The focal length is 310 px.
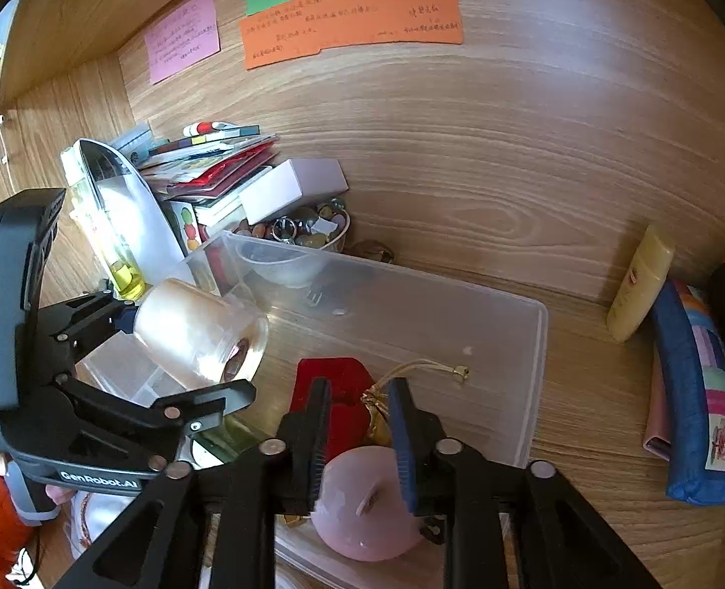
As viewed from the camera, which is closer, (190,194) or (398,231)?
(190,194)

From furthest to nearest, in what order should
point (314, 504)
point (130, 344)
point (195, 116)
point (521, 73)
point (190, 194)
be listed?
point (195, 116) → point (130, 344) → point (190, 194) → point (521, 73) → point (314, 504)

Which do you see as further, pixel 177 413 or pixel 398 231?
pixel 398 231

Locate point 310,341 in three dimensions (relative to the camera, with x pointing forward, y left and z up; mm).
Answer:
(246, 42, -38)

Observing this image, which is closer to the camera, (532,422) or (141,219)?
(532,422)

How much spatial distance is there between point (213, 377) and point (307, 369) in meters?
0.086

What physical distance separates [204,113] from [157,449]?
1.192 feet

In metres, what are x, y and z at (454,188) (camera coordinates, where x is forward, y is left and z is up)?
(0.252, -0.080, 0.093)

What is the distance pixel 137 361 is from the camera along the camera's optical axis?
24.7cm

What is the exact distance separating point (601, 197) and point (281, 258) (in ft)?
0.877

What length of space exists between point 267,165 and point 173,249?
0.130 m

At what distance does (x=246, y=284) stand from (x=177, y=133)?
0.848ft

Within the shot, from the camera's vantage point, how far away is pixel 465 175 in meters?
0.239

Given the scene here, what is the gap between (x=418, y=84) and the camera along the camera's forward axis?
203 mm

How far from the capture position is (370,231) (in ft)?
1.039

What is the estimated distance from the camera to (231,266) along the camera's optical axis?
265 millimetres

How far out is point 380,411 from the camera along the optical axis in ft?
0.565

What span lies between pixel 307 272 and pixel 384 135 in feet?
0.451

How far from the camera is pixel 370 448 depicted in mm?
141

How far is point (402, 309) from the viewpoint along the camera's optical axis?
0.205 metres

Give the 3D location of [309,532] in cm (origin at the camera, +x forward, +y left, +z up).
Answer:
(13.7, 3.0, -13.6)

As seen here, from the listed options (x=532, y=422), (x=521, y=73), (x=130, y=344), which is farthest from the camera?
(x=130, y=344)

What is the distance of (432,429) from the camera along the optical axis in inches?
3.32
